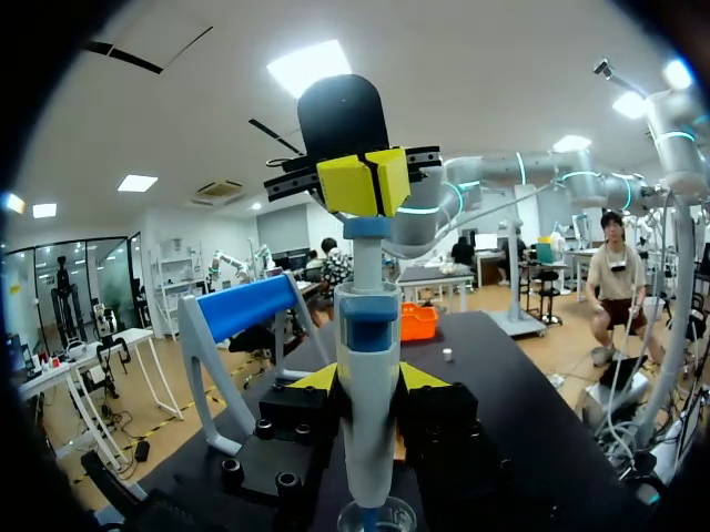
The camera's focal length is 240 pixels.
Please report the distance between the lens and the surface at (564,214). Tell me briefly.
Roughly 14.2 ft from the viewpoint.
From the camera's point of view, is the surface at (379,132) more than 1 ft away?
no
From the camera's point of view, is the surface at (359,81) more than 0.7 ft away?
no
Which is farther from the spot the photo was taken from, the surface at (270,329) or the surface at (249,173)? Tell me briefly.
My answer is the surface at (249,173).
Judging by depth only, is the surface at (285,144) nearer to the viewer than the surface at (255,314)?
no
